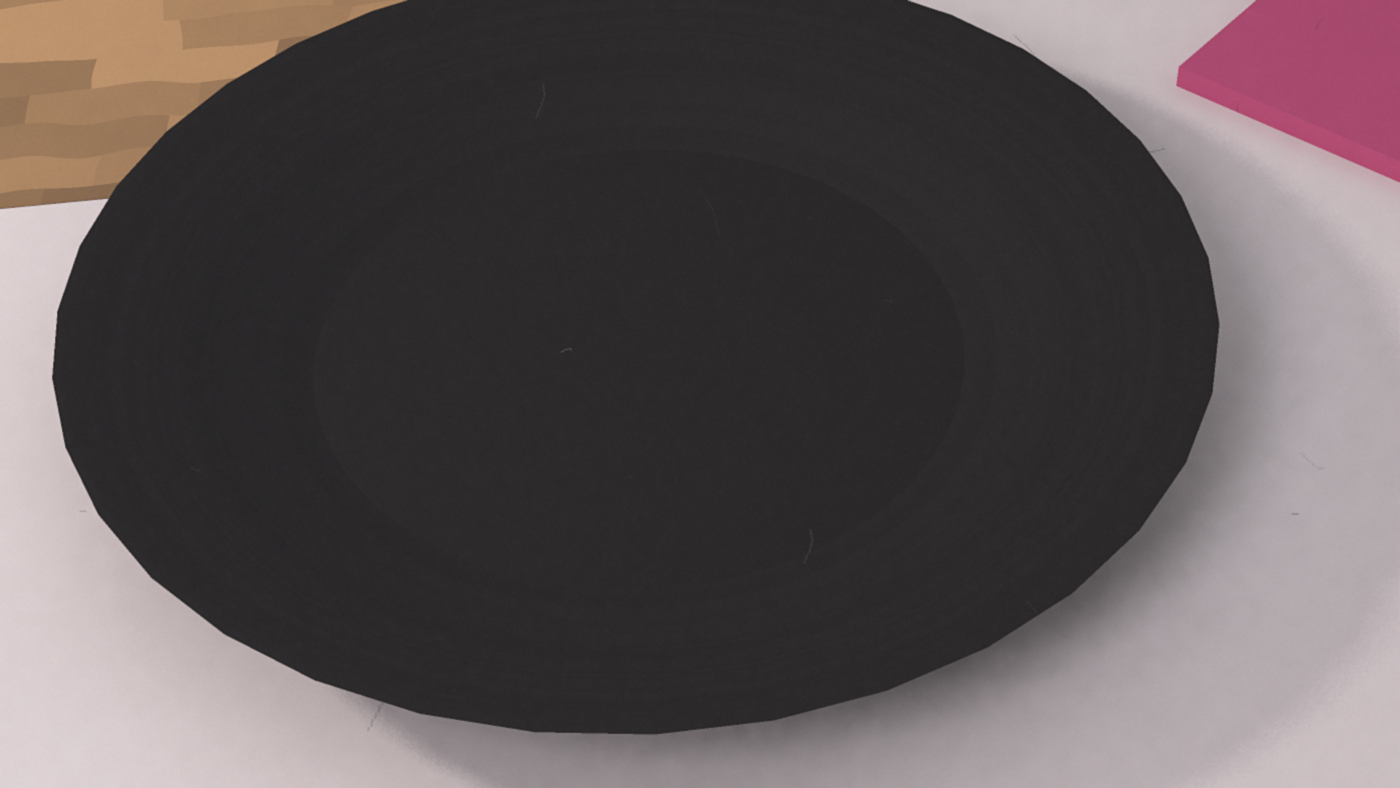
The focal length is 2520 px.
**What's the range from the camera to the plate at pixel (635, 355) in cm? Reply in plain English.**
Roughly 60.2 cm.

**does the camera sit more than 28 cm from the spot at pixel (1285, 215)**
Yes.

**Between the spot at pixel (186, 690) and the spot at pixel (878, 113), which is further from where the shot was taken? Reply in plain English.**
The spot at pixel (878, 113) is the more distant one.

**What distance is there between the plate at pixel (635, 355) and the spot at pixel (630, 604) in cm? Reply in plain English.**
About 8.2 cm, straight-line.

**Is the distance from the camera to the spot at pixel (630, 604) smaller than the distance from the camera to the spot at pixel (468, 151)?**
Yes.

**depth from camera for the spot at pixel (1354, 691)
Answer in cm. Reply in plain English.**
Maybe 52.7 cm.

**Please tell me the depth of the spot at pixel (590, 248) as seen from the camera. Answer in cm. Reply in plain English.**
Approximately 63.1 cm.

